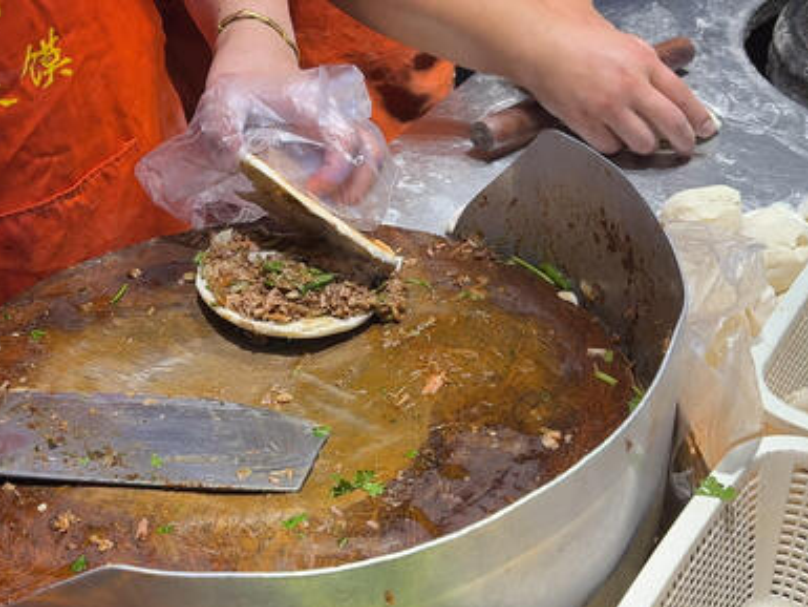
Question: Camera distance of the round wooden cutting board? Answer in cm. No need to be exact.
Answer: 96 centimeters

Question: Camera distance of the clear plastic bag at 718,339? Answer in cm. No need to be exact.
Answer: 95 centimeters

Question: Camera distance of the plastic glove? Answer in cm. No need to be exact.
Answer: 113 centimeters

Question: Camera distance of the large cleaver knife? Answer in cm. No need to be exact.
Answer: 92 centimeters

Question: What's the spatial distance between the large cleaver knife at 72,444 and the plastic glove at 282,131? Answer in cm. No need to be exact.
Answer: 31 centimeters

